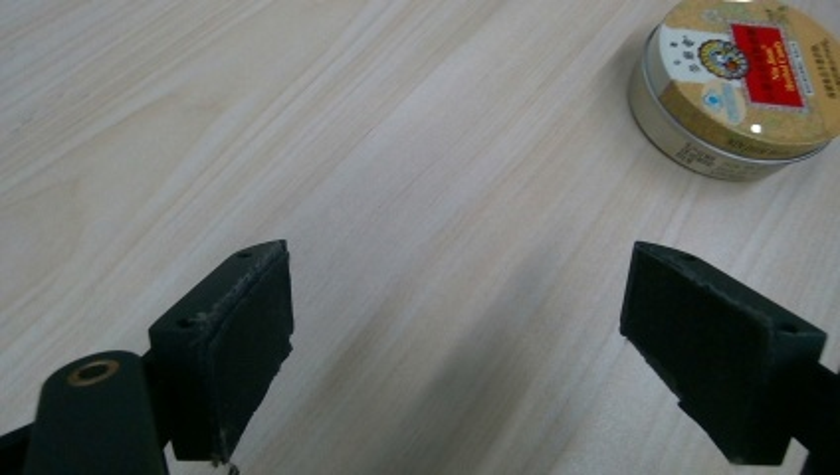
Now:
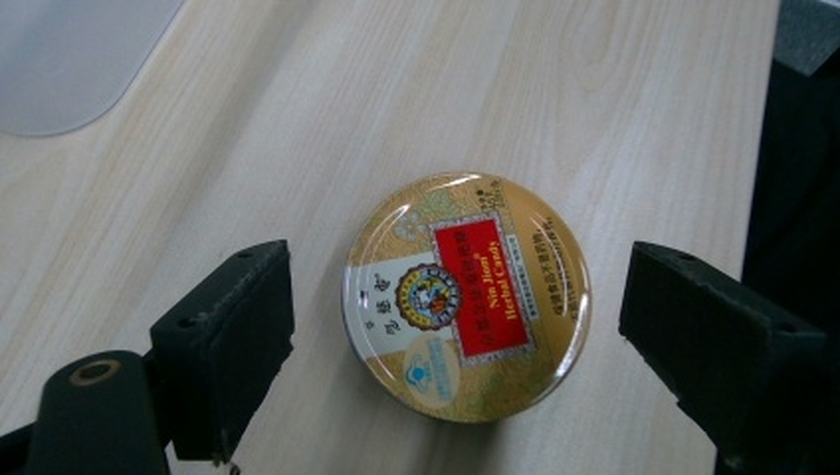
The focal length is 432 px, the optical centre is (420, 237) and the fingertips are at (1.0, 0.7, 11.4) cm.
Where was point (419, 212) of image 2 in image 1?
[719, 10]
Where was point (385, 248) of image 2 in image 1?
[691, 23]
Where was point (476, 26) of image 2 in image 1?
out of view
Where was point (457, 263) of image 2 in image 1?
[747, 46]
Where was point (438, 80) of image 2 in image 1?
out of view
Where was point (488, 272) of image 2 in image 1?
[772, 58]
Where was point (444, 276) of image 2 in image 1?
[737, 51]
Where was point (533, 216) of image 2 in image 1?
[813, 35]
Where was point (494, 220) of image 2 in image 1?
[779, 29]
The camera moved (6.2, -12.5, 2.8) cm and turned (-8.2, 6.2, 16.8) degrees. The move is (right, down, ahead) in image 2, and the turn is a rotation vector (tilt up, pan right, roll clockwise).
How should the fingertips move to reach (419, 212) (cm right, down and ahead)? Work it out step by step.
Match in image 1: (719, 10)
Lens distortion: small
With the camera's turn undone = (719, 10) rotated by (8.2, -6.2, -16.8) degrees = (593, -135)
Parallax in y = -135 − 212 = -347 px
Pixels from centre = -135 − 237 = -372 px
Depth = (focal length × move down − pixels from centre × move ahead) ÷ parallax = (432 × (-12.5) − (-372) × 2.8) ÷ (-347) = (-5400 − (-1041.6)) ÷ (-347) = -4358.4 ÷ (-347) = 12.6 cm
Right of the camera = (x − centre x) × depth ÷ focal length = (419 − 420) × 12.6 ÷ 432 = 0.0 cm
Down from the camera = (y − centre y) × depth ÷ focal length = (212 − 237) × 12.6 ÷ 432 = -0.7 cm
Offset = (right, down, depth) − fingertips = (0.0, -0.7, 12.6) − (1.0, 0.7, 11.4) = (-1.0, -1.4, 1.2) cm
Is that point where the fingertips would close? no
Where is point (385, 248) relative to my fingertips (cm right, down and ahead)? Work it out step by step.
Match in image 1: (691, 23)
Lens distortion: small
With the camera's turn undone = (691, 23) rotated by (8.2, -6.2, -16.8) degrees = (569, -113)
Parallax in y = -113 − 248 = -361 px
Pixels from centre = -113 − 237 = -350 px
Depth = (focal length × move down − pixels from centre × move ahead) ÷ parallax = (432 × (-12.5) − (-350) × 2.8) ÷ (-361) = (-5400 − (-980)) ÷ (-361) = -4420 ÷ (-361) = 12.2 cm
Right of the camera = (x − centre x) × depth ÷ focal length = (385 − 420) × 12.2 ÷ 432 = -1.0 cm
Down from the camera = (y − centre y) × depth ÷ focal length = (248 − 237) × 12.2 ÷ 432 = 0.3 cm
Offset = (right, down, depth) − fingertips = (-1.0, 0.3, 12.2) − (1.0, 0.7, 11.4) = (-2.0, -0.4, 0.8) cm
Is that point where the fingertips would close? maybe
